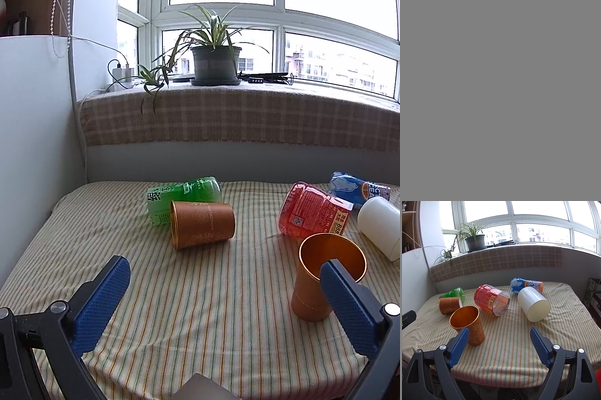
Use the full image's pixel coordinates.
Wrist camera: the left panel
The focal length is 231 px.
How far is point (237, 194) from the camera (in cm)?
45.8
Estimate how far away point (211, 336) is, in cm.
20.7
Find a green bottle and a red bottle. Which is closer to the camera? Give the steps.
Green bottle: pixel (185, 194), depth ≈ 35.1 cm
Red bottle: pixel (312, 212), depth ≈ 29.1 cm
Compare the depths: 29.1 < 35.1
Closer to the camera: red bottle
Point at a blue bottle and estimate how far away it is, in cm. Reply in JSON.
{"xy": [356, 190], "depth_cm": 37.4}
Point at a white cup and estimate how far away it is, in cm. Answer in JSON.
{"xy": [386, 227], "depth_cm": 27.6}
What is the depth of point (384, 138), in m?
0.532
